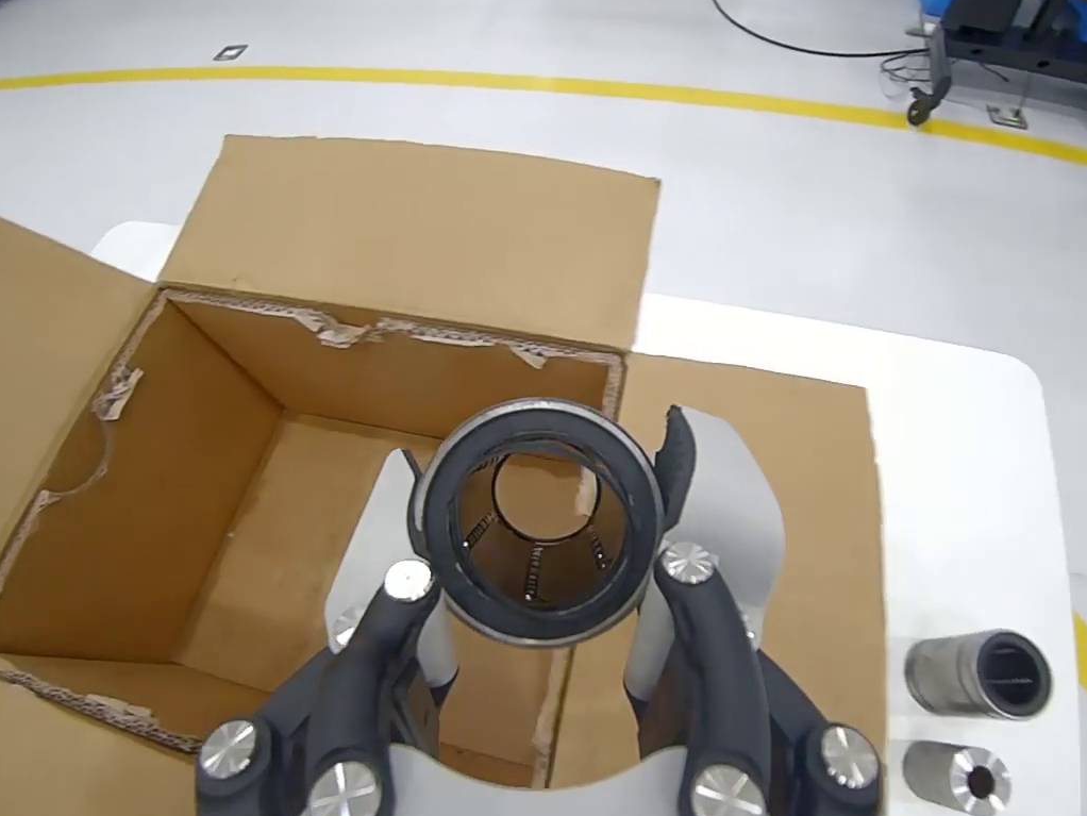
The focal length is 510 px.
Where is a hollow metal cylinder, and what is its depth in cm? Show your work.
Pixel: (994, 673)
Edges: (905, 674), (1050, 674)
Span in the image = 1050 − 905 = 145 px
Real span ≈ 8.1 cm
Depth = focal length × real span / span in the image = 510 × 8.1 / 145 = 28.5 cm
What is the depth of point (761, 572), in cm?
8.6
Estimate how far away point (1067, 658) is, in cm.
33.3
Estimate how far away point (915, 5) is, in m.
1.846
